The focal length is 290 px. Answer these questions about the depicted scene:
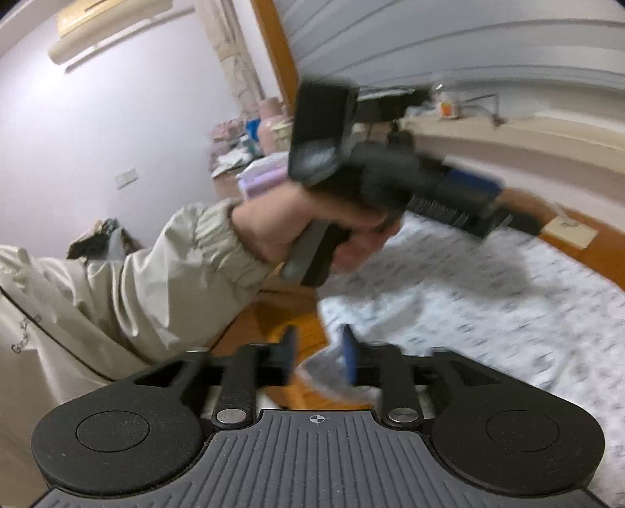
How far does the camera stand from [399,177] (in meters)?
0.17

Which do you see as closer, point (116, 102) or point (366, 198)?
point (366, 198)

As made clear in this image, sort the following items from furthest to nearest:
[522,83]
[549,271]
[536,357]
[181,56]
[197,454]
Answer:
1. [181,56]
2. [522,83]
3. [549,271]
4. [536,357]
5. [197,454]

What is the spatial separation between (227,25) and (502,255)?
1718mm

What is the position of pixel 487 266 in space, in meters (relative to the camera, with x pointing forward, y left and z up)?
(0.261, -0.172, -0.003)

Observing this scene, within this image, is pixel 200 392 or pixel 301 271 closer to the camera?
pixel 200 392

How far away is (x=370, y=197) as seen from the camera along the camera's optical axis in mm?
177

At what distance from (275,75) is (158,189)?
1.00 m

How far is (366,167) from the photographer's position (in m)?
0.18

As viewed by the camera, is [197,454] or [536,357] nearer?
[197,454]

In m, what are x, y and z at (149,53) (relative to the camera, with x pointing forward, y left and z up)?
(1.170, 1.008, 1.251)

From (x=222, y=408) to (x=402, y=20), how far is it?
0.71 m

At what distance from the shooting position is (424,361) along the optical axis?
83mm

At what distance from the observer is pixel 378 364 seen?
87 millimetres

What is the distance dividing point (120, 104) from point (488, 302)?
193.3 centimetres

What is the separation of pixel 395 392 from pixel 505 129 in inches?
16.93

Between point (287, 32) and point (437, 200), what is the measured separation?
1206 millimetres

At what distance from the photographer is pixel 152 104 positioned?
1332mm

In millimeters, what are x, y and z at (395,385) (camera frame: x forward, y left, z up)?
(70, -20, -32)

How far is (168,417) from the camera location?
0.05m

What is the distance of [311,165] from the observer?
18.9 cm

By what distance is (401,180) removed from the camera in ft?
0.54

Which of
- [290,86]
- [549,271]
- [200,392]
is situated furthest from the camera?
[290,86]
